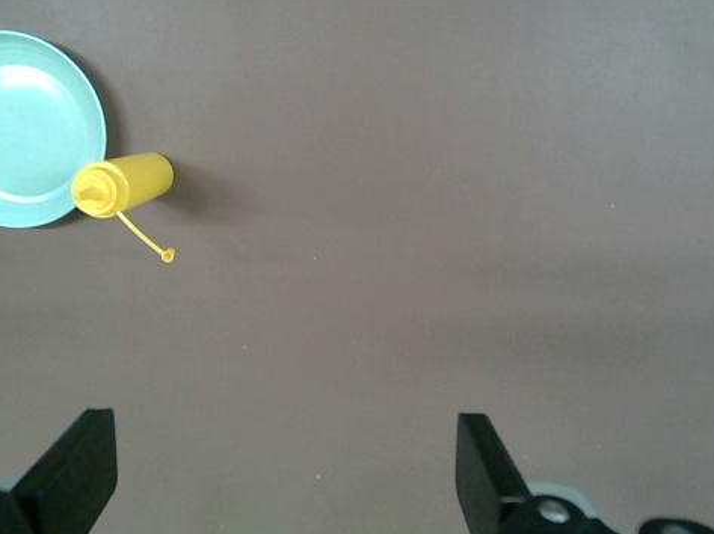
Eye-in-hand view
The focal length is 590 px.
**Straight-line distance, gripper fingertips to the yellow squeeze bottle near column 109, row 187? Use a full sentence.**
Right now, the yellow squeeze bottle near column 109, row 187 is 35.8cm from the gripper tips.

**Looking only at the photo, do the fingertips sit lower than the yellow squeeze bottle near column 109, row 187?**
Yes.

